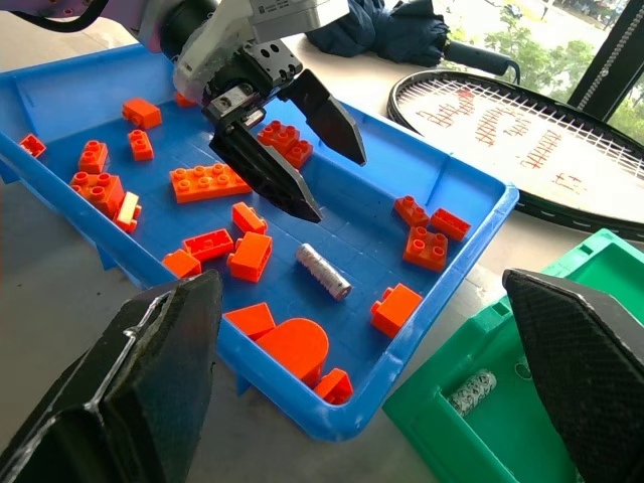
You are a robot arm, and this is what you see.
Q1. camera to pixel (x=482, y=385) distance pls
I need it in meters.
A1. 0.220m

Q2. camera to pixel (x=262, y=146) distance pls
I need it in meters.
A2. 0.222m

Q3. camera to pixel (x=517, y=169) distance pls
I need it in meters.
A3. 0.397m

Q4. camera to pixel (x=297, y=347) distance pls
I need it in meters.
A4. 0.203m

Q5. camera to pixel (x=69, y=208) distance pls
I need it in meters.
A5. 0.217m

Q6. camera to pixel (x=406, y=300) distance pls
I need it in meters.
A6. 0.249m

